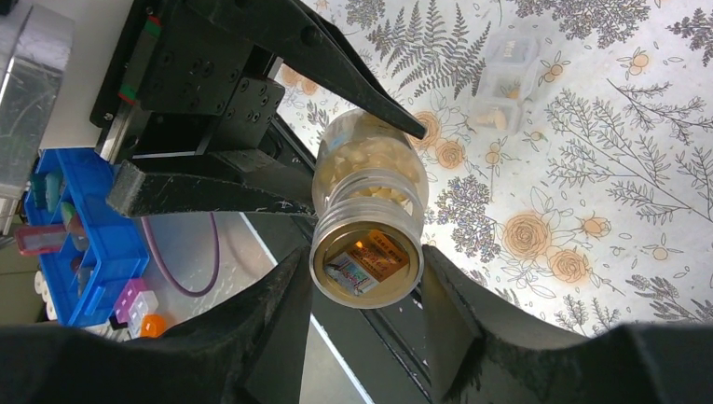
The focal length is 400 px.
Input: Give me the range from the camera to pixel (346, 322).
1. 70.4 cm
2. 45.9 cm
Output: 2
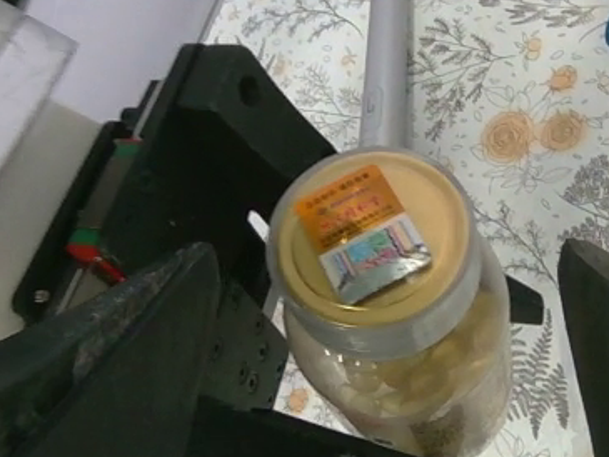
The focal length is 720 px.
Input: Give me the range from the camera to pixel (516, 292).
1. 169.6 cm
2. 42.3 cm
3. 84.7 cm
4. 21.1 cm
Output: 4
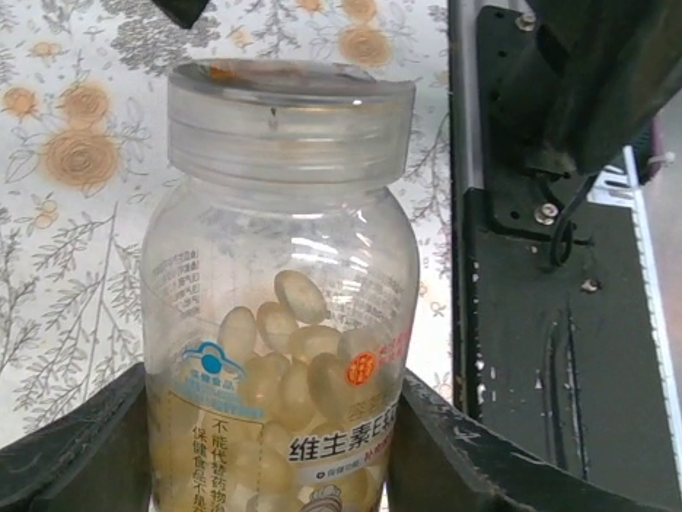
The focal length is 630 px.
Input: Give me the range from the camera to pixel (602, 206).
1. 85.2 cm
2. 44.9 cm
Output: 2
